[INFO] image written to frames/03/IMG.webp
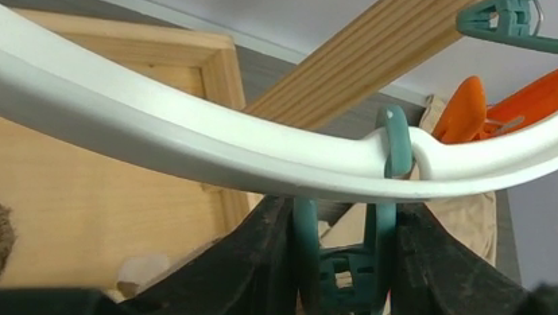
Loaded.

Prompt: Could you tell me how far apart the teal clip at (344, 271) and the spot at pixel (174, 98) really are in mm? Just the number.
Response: 54

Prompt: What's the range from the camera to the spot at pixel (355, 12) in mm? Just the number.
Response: 631

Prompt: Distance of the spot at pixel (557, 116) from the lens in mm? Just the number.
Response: 129

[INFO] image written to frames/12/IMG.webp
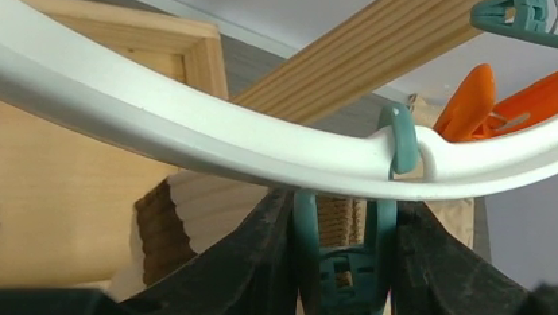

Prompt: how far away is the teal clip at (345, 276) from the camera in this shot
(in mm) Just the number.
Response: 125

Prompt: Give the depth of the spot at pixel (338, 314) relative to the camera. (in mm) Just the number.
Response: 128

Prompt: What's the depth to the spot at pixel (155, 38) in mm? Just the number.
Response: 531

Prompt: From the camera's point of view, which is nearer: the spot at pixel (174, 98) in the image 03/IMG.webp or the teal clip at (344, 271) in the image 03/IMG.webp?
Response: spot at pixel (174, 98) in the image 03/IMG.webp

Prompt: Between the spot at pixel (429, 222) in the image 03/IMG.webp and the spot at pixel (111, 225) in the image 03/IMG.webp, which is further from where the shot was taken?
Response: spot at pixel (111, 225) in the image 03/IMG.webp

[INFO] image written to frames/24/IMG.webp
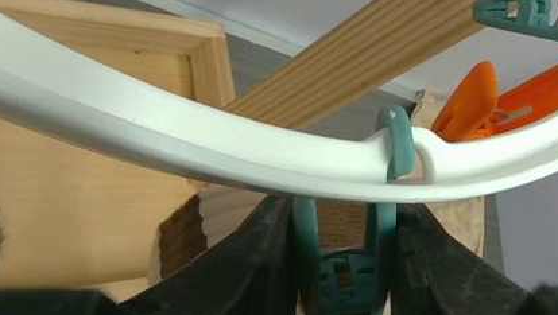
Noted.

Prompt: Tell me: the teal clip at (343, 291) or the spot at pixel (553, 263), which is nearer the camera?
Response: teal clip at (343, 291)

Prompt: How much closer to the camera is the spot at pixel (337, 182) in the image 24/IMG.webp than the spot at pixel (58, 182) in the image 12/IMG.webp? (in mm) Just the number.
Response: 376

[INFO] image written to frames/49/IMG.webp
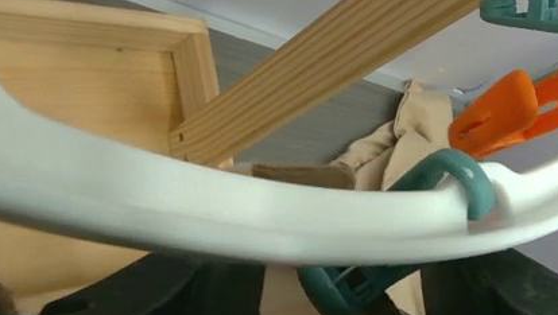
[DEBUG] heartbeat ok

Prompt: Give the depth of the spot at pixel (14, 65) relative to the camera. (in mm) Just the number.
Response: 487

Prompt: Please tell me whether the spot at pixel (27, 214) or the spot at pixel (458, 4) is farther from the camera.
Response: spot at pixel (458, 4)

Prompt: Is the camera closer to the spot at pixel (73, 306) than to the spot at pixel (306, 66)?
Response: yes

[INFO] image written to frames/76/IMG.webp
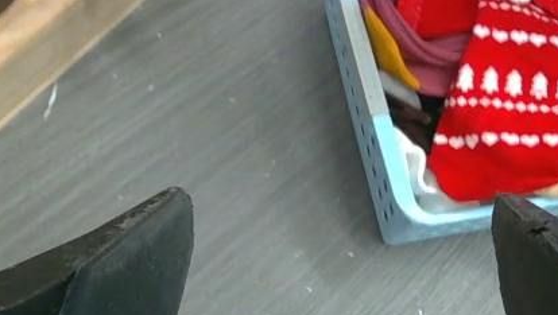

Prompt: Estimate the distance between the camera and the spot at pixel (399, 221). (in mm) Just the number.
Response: 311

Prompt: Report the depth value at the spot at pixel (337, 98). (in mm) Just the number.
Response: 413

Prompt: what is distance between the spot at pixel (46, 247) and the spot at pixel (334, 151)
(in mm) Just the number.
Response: 185

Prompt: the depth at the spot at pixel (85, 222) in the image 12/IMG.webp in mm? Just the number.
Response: 481

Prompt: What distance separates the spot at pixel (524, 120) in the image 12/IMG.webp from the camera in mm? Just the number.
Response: 136

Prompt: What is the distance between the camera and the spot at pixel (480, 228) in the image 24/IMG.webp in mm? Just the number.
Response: 699

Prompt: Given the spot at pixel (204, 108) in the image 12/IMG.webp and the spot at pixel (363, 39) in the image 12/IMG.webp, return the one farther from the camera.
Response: spot at pixel (363, 39) in the image 12/IMG.webp

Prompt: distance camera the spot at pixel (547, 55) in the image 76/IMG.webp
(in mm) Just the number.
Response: 324

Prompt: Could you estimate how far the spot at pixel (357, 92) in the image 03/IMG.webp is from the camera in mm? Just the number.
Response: 369

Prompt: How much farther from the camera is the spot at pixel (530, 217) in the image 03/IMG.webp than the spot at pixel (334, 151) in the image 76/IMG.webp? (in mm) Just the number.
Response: 400

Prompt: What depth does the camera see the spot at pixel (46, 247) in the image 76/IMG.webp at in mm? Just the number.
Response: 355

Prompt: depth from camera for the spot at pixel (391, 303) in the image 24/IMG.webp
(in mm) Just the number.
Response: 118

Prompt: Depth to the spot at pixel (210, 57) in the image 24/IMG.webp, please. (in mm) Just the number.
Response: 546

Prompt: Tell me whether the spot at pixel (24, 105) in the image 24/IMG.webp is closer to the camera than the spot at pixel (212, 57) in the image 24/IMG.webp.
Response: yes

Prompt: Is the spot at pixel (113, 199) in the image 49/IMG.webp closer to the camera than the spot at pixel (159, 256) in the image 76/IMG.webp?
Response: yes

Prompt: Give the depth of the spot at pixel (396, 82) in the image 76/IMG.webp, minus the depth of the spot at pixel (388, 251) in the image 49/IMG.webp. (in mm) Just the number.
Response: 256

